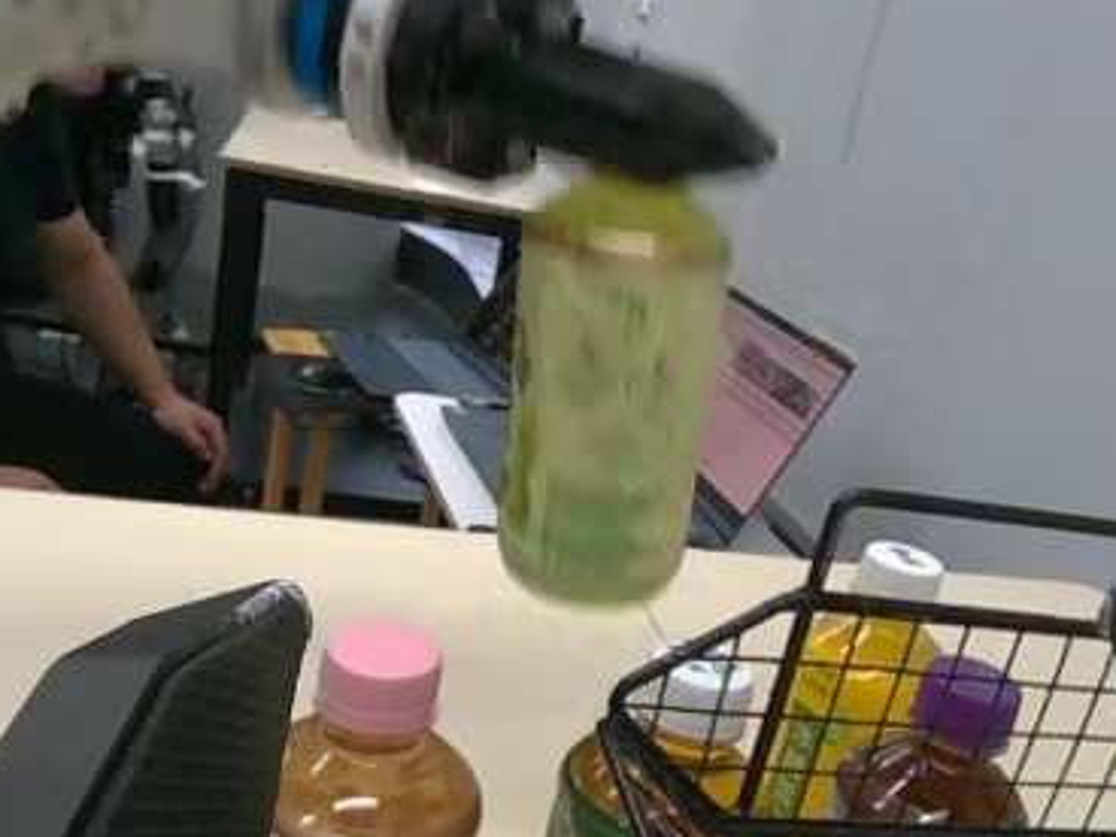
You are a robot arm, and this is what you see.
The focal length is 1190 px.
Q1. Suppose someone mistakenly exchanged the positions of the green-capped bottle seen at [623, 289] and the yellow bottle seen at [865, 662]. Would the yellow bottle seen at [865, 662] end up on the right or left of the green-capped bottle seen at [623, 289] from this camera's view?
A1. left

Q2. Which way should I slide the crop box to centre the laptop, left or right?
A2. right

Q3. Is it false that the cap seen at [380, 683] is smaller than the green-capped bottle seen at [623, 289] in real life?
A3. no

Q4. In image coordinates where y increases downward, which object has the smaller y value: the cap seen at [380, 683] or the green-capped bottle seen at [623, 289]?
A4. the green-capped bottle

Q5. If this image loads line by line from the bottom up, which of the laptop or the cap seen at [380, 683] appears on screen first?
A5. the cap

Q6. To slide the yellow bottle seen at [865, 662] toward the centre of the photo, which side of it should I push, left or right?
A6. right

